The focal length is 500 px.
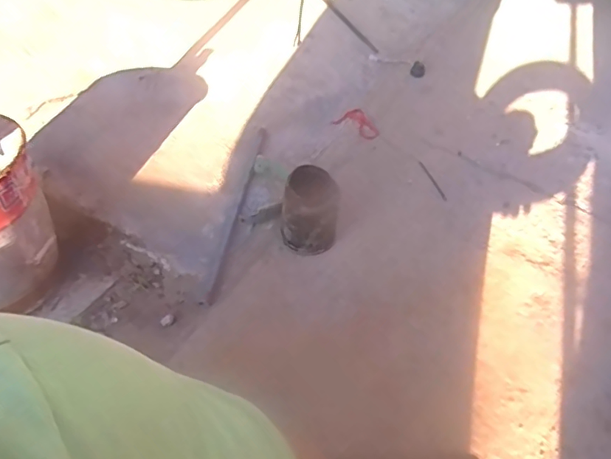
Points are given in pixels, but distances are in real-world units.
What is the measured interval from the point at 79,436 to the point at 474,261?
1.124m

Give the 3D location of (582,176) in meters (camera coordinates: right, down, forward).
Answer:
(0.784, -0.150, 1.399)

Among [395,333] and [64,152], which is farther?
[64,152]

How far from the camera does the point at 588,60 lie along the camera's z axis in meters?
1.825

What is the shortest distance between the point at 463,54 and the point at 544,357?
47.89 inches

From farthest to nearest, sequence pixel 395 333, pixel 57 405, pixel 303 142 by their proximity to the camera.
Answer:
pixel 303 142, pixel 395 333, pixel 57 405

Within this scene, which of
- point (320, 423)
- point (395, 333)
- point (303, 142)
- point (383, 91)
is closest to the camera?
point (320, 423)

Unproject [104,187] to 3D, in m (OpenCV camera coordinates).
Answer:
(-0.486, -0.103, 1.207)

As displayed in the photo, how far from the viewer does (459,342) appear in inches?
40.61

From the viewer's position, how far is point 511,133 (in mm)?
1537

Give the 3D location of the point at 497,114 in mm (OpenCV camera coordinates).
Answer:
(627, -377, 1609)

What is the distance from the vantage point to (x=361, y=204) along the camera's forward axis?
1319 millimetres

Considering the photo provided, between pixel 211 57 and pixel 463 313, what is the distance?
1126mm

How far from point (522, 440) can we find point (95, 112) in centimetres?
127.2

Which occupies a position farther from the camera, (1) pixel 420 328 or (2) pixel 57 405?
(1) pixel 420 328

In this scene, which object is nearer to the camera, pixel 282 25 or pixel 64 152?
pixel 64 152

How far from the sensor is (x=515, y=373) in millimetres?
990

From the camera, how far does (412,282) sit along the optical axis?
114.5 cm

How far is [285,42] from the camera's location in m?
1.689

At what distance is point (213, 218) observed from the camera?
1234mm

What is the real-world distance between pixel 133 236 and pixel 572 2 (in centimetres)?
213.6

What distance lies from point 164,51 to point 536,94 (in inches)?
49.20

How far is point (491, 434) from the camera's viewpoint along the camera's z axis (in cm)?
90.7
